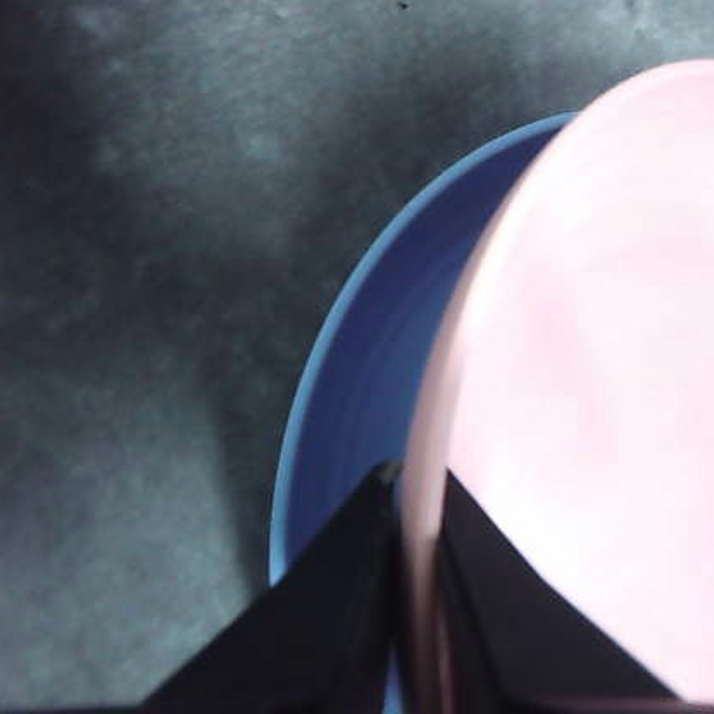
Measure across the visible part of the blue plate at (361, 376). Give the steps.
Real size ≈ 11.9 cm
Edge pixels: (270, 577), (483, 147)
Apparent size = √((483 − 270)² + (577 − 147)²) = 480 px
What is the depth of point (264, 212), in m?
0.187
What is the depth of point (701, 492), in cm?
19.1
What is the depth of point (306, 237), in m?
0.190
